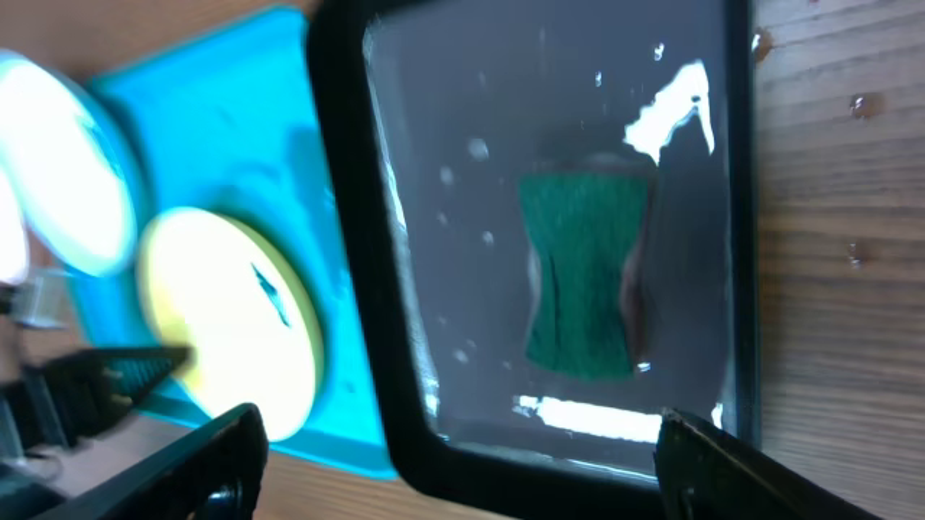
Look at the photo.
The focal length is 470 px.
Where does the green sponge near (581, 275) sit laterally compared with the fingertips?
right 53 mm
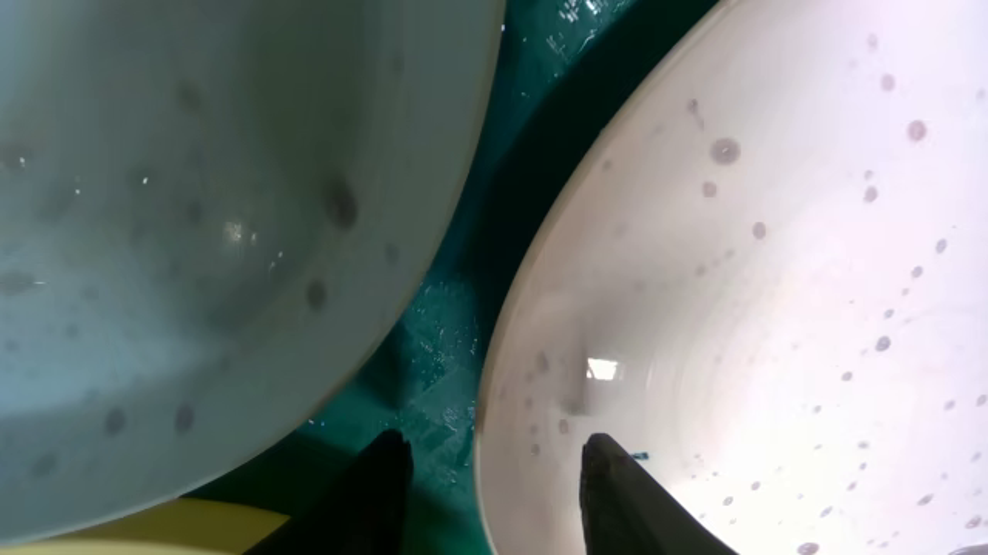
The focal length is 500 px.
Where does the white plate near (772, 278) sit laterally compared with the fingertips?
right 56 mm
